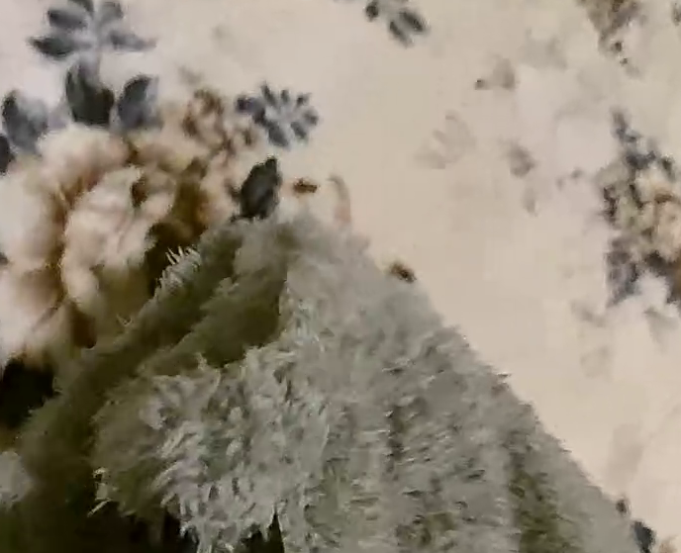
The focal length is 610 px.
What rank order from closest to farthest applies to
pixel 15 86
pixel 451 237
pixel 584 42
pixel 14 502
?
pixel 14 502
pixel 15 86
pixel 451 237
pixel 584 42

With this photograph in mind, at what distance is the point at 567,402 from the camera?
291mm

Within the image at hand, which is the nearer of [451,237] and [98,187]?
[98,187]

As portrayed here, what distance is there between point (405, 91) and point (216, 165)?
0.410ft

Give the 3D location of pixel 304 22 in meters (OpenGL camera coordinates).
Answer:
(-0.013, 0.130, -0.290)

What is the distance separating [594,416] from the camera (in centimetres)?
30.1

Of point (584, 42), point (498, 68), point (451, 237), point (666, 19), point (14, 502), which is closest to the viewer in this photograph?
point (14, 502)

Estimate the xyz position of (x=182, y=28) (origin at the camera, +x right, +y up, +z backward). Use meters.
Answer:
(-0.066, 0.113, -0.250)

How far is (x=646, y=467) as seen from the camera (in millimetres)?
316

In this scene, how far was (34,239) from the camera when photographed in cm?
18.4

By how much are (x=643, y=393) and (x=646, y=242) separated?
11.4cm

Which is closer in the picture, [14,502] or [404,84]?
[14,502]

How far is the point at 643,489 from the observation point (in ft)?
1.012

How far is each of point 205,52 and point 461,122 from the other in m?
0.144

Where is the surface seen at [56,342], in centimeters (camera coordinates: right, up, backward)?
(-9.0, -2.0, -17.7)

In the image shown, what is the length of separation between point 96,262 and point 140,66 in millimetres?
91

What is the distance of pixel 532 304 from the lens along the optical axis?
0.984ft

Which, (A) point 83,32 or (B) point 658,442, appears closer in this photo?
(A) point 83,32

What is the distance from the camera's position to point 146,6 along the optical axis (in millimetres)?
244

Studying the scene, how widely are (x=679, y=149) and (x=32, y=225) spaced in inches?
21.32

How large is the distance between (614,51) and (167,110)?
0.446 meters

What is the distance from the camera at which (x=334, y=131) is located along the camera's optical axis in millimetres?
271

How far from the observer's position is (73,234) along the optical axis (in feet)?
0.628
